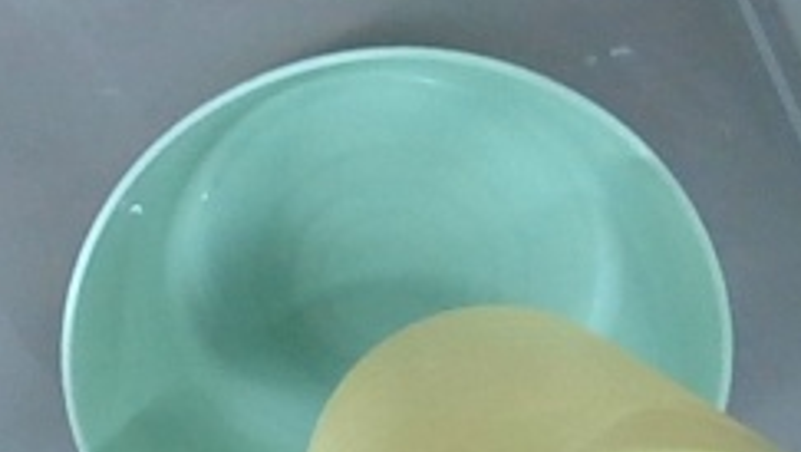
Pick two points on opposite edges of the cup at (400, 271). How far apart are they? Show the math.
True span ≈ 12.0 cm
Endpoints: (66, 394), (666, 174)
Span in pixels = √((666 - 66)² + (394 - 174)²) = 639 px
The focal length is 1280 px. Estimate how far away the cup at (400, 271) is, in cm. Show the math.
Distance from the camera = focal length × true span / span in pixels = 1280 × 12.0 / 639 = 24.0 cm
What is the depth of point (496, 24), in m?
0.248
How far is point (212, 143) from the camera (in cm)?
25.0
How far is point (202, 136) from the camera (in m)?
0.247
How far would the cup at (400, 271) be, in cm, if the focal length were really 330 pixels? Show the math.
Distance from the camera = focal length × true span / span in pixels = 330 × 12.0 / 639 = 6.2 cm
